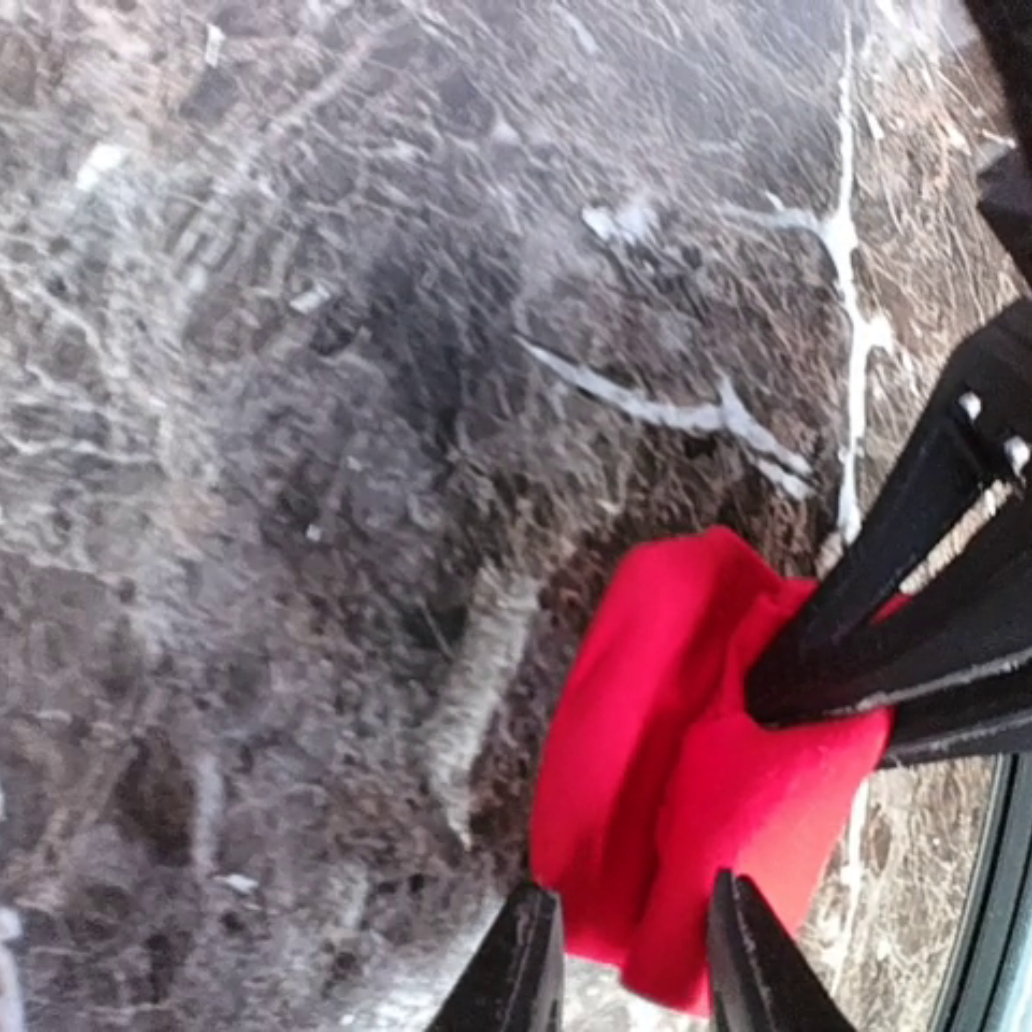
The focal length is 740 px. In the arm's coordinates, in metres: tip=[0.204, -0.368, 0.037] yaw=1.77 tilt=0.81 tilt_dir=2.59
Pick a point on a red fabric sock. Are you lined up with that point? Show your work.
Red fabric sock: pixel (663, 790)
Going straight down, the gripper lands at: (572, 874)
Gap right in the picture ≈ 0.017 m
Gap up in the picture ≈ 0.012 m
Picture right, in the arm's axes = (cos(yaw), sin(yaw)) = (cos(1.77), sin(1.77)) = (-0.198, 0.980)
Picture up, in the arm's axes = (-sin(yaw), cos(yaw)) = (-0.980, -0.198)
Move = gap right · picture right + gap up · picture up = 0.017 · (-0.198, 0.980) + 0.012 · (-0.980, -0.198) = (-0.015, 0.014) m
Target = tip + move = (0.204, -0.368) + (-0.015, 0.014) = (0.189, -0.354) m
Length of the move = √((-0.015)² + 0.014²) = 0.021 m
Lined up (within 0.02 m)? 0.021 ≥ 0.02, so no
